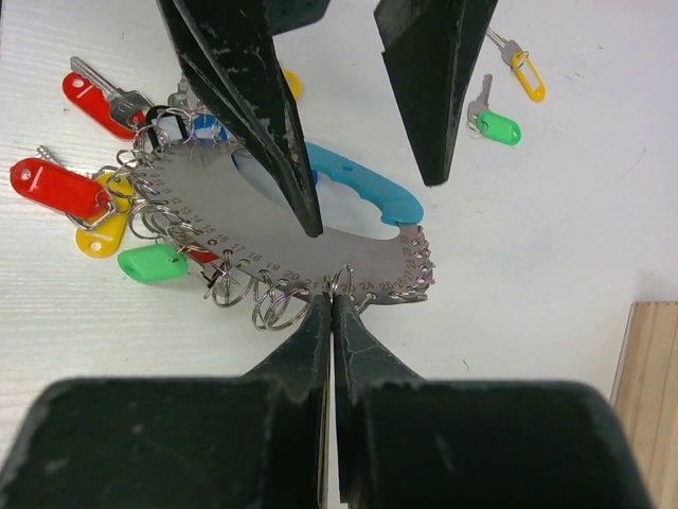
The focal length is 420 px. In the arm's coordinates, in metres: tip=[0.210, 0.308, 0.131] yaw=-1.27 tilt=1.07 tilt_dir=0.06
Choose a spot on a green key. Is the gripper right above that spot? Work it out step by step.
Green key: pixel (159, 262)
Spot straight below the gripper: (258, 306)
Error right in the image ~ -0.059 m
Error up in the image ~ 0.023 m
Image right, in the arm's axes = (cos(yaw), sin(yaw)) = (cos(-1.27), sin(-1.27)) = (0.296, -0.955)
Image up, in the arm's axes = (-sin(yaw), cos(yaw)) = (0.955, 0.296)
Move = error right * image right + error up * image up = -0.059 * (0.296, -0.955) + 0.023 * (0.955, 0.296) = (0.005, 0.063) m
New position = tip + move = (0.210, 0.308) + (0.005, 0.063) = (0.215, 0.371) m
Distance to move = sqrt(0.005**2 + 0.063**2) = 0.063 m
Lined up (within 0.02 m)? 0.063 >= 0.02, so no
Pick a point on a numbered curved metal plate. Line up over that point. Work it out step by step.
Numbered curved metal plate: pixel (196, 175)
Spot straight below the gripper: (258, 306)
Error right in the image ~ -0.043 m
Error up in the image ~ 0.067 m
Image right, in the arm's axes = (cos(yaw), sin(yaw)) = (cos(-1.27), sin(-1.27)) = (0.296, -0.955)
Image up, in the arm's axes = (-sin(yaw), cos(yaw)) = (0.955, 0.296)
Move = error right * image right + error up * image up = -0.043 * (0.296, -0.955) + 0.067 * (0.955, 0.296) = (0.051, 0.061) m
New position = tip + move = (0.210, 0.308) + (0.051, 0.061) = (0.261, 0.369) m
Distance to move = sqrt(0.051**2 + 0.061**2) = 0.080 m
Lined up to begin with (within 0.02 m)? 0.080 >= 0.02, so no
